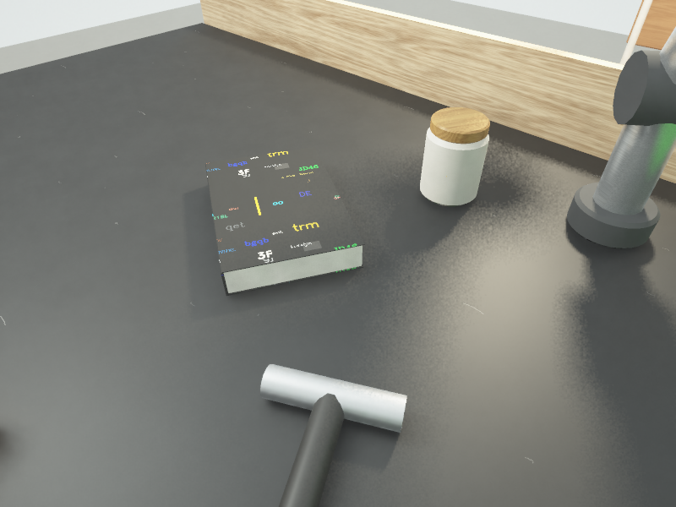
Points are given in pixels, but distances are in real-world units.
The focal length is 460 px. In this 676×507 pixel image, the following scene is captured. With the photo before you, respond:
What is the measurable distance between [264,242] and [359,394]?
191mm

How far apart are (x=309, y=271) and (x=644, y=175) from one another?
0.35 meters

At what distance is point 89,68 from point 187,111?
32.4 cm

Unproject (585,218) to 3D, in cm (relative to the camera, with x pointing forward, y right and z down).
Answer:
(50.3, 27.0, -3.8)

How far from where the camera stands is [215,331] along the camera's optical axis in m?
0.42

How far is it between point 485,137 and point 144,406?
0.43 metres

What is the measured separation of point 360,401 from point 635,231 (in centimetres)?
35.2

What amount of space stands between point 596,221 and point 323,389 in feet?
1.15

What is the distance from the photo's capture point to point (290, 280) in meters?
0.47

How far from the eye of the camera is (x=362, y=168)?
632 millimetres

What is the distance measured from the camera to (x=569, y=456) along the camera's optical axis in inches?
13.13

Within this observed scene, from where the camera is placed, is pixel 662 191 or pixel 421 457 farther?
pixel 662 191

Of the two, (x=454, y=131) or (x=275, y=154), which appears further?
(x=275, y=154)

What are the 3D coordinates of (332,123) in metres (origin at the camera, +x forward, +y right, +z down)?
(0.735, -0.009, -0.207)

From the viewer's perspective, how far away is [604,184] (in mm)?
491

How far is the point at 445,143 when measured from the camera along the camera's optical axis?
512 mm

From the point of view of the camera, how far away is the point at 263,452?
0.34 m

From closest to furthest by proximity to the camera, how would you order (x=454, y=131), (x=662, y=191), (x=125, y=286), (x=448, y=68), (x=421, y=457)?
(x=421, y=457), (x=125, y=286), (x=454, y=131), (x=662, y=191), (x=448, y=68)

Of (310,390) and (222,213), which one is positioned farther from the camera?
(222,213)

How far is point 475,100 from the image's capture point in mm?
754

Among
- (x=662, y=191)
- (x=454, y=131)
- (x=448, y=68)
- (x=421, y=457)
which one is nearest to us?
(x=421, y=457)

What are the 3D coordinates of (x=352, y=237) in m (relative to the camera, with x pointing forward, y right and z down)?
(0.472, 0.015, -0.017)

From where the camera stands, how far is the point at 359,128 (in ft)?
2.37
